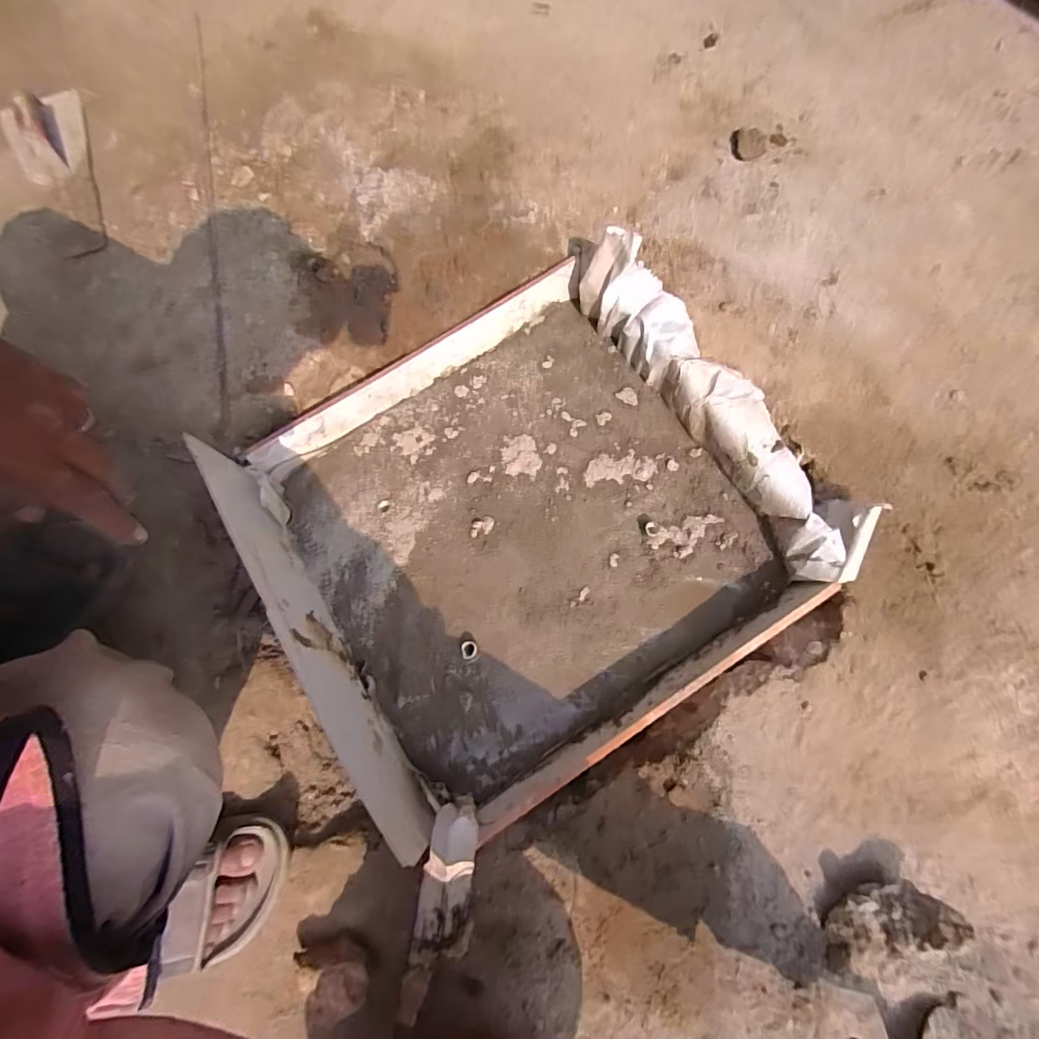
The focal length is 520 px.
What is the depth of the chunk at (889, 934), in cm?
46.7
